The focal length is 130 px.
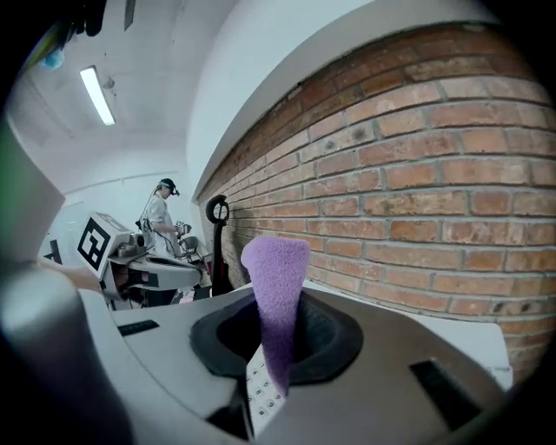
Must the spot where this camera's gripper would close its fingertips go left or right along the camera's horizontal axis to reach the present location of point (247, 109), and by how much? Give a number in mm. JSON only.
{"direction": "left", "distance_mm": 112}

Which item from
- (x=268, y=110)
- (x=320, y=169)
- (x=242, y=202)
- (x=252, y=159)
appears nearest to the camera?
(x=320, y=169)

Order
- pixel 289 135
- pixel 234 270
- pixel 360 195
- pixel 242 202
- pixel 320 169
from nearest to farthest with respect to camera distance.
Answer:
pixel 360 195 → pixel 320 169 → pixel 289 135 → pixel 242 202 → pixel 234 270

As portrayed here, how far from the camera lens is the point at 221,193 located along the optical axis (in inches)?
43.66

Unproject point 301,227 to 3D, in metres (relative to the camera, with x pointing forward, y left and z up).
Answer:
(0.470, -0.079, -0.020)

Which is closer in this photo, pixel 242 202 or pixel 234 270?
pixel 242 202

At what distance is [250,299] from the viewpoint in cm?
7.6

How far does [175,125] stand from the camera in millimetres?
1969

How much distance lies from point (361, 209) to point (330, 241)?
0.447 feet

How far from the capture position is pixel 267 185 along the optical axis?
0.578 m

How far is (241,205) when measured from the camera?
0.826 metres

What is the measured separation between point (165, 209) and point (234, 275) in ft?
3.415

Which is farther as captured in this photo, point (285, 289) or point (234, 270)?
point (234, 270)

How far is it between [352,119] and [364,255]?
0.356 meters

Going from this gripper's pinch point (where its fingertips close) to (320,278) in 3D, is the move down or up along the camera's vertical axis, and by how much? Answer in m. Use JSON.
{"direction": "down", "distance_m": 0.152}

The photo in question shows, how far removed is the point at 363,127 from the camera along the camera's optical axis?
0.245m

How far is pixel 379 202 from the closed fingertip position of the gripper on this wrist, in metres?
0.305

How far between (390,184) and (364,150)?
0.102m

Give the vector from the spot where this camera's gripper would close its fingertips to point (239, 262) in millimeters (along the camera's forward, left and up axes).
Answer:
(961, 332, -291)

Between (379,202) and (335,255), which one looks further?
(335,255)

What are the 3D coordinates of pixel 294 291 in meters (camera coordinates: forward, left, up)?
(0.075, -0.009, -0.043)

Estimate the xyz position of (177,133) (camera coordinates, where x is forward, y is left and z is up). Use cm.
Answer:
(228.1, 238.3, 207.7)

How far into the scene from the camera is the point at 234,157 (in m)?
0.797

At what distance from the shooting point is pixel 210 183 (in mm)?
1386

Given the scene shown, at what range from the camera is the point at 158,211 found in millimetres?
1065

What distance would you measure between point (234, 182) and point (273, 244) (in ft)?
2.880

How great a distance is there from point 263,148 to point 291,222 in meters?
0.361
